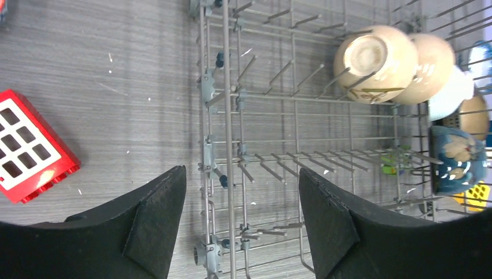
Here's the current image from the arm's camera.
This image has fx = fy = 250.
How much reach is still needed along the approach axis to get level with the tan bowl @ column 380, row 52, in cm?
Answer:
Still 22.3 cm.
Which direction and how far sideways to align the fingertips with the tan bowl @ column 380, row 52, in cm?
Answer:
Approximately 18.2 cm to the right.
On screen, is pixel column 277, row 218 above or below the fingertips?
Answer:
In the image, pixel column 277, row 218 is below the fingertips.
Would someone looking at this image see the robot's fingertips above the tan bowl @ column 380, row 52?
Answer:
No.
